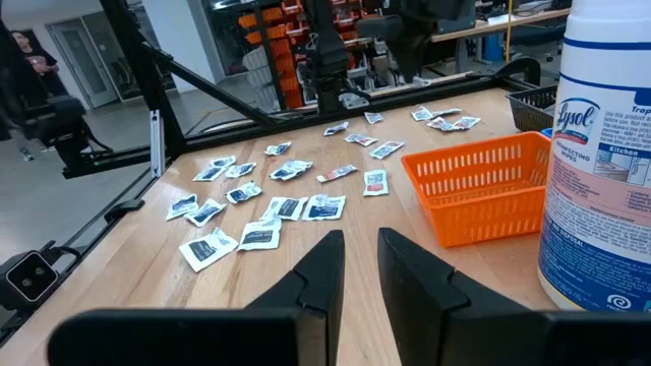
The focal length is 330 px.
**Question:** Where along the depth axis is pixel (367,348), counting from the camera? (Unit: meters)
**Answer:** Estimated at 0.237 m.

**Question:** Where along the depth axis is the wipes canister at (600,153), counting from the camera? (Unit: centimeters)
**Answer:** Roughly 16.7 cm from the viewpoint.

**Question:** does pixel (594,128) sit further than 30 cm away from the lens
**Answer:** no

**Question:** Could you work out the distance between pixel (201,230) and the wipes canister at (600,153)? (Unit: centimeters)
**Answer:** Around 41.0 cm.

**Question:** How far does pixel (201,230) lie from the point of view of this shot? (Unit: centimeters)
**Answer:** Pixel (201,230) sits about 43.3 cm away.

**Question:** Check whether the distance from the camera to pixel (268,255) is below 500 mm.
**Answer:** yes

